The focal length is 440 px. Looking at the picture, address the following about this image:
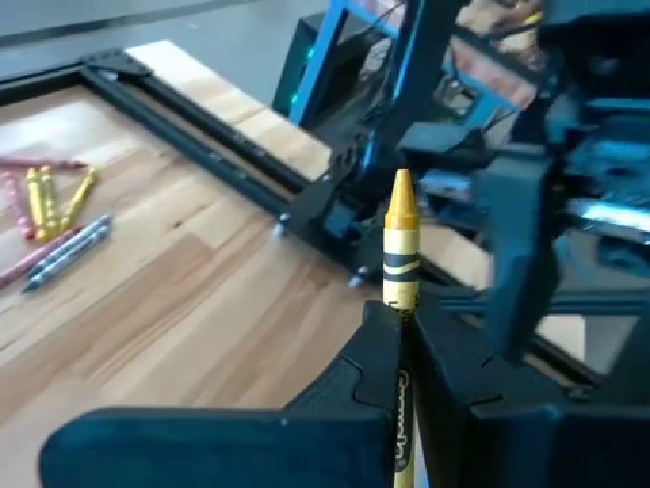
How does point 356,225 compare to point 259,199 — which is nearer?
point 356,225

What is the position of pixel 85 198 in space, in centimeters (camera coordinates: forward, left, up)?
(45.5, 23.5, 4.5)

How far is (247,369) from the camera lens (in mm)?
393

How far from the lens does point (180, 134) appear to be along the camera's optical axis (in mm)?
549

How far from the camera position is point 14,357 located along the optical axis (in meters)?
0.339

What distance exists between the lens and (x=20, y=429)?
1.022 ft

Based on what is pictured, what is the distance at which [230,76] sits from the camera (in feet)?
7.888

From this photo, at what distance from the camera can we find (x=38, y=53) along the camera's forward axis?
1.969 m

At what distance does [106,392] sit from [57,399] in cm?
3.0

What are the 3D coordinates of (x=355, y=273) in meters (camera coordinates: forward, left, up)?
(0.494, -0.035, -0.033)

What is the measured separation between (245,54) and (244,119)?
222.1cm

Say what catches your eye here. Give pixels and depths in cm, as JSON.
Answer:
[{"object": "yellow crayon", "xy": [400, 258], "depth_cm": 9.7}]

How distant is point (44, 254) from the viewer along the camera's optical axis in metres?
0.395

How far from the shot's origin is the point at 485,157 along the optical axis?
0.567 feet

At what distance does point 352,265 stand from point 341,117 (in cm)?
187.0

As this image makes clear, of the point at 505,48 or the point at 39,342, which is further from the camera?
the point at 505,48

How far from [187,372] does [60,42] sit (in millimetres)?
2247

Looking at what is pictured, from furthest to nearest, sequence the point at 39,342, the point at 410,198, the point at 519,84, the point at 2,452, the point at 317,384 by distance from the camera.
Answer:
the point at 519,84 > the point at 39,342 > the point at 2,452 > the point at 410,198 > the point at 317,384
